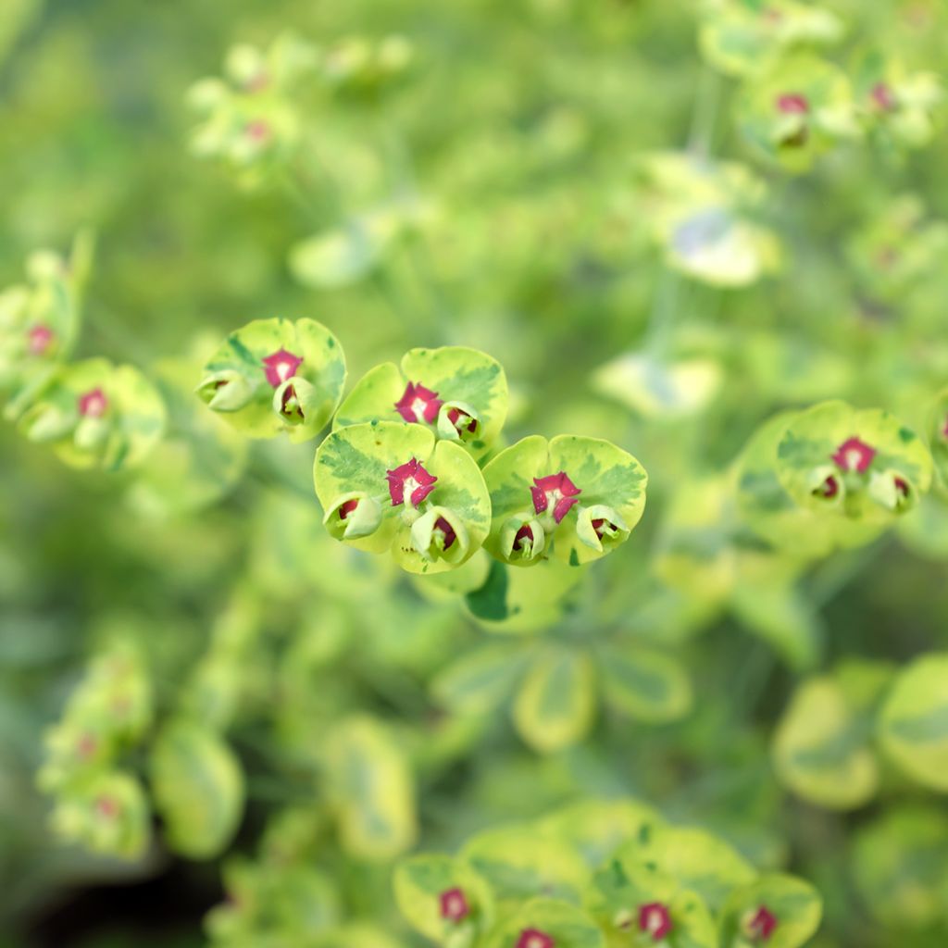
the green leaf @ (196, 789) length estimate: 2.3 centimetres.
the green leaf @ (196, 789) width, estimated: 1.4 centimetres.
depth order the cup-shaped bract @ (435, 395) vs the green leaf @ (196, 789) - farther: The green leaf.
the flower bud @ (354, 516) camera range: 17.2 centimetres.
